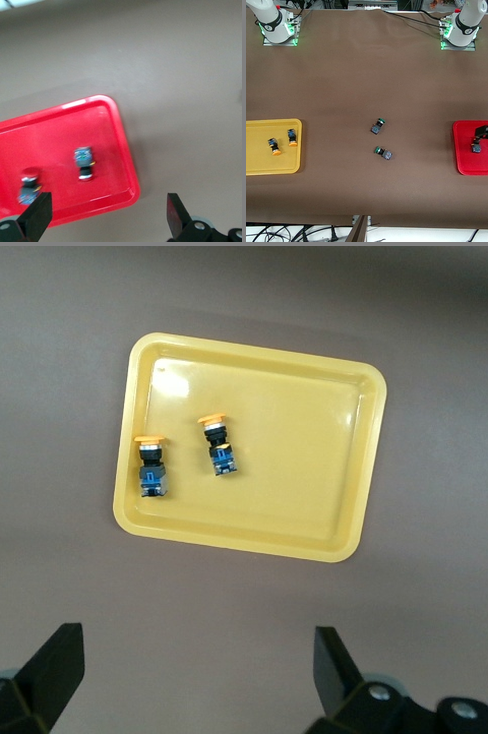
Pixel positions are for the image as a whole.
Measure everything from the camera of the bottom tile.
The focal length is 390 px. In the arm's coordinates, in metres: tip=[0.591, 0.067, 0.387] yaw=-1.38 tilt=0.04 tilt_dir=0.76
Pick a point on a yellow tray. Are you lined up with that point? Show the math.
Yellow tray: pixel (307, 450)
Where the gripper would land: (223, 510)
Error right in the image: about 0.117 m
Error up in the image: about 0.082 m
Image right, in the arm's axes = (cos(yaw), sin(yaw)) = (cos(-1.38), sin(-1.38)) = (0.190, -0.982)
Image up, in the arm's axes = (-sin(yaw), cos(yaw)) = (0.982, 0.190)
Move = error right * image right + error up * image up = 0.117 * (0.190, -0.982) + 0.082 * (0.982, 0.190) = (0.103, -0.099) m
New position = tip + move = (0.591, 0.067) + (0.103, -0.099) = (0.694, -0.032) m
Distance to move = sqrt(0.103^2 + (-0.099)^2) = 0.143 m
Lined up (within 0.02 m)? 0.143 >= 0.02, so no
